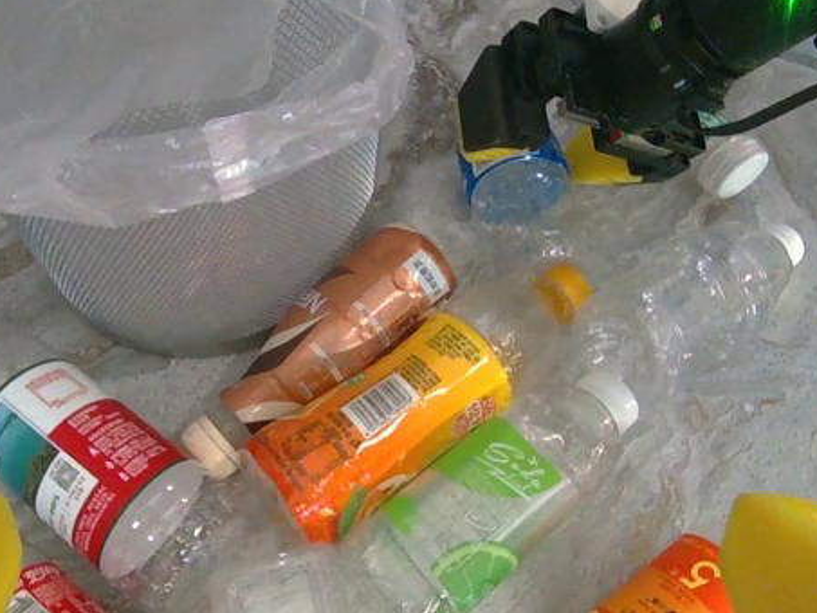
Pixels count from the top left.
With the photo rotated by two full turns, is the red-labelled bottle at (71, 457) to the right or left of the lime-labelled bottle at (495, 493)? Left
Someone behind the camera is looking at the red-labelled bottle at (71, 457). Which way should they turn their head to see the orange-labelled bottle at (377, 411), right or left? Right
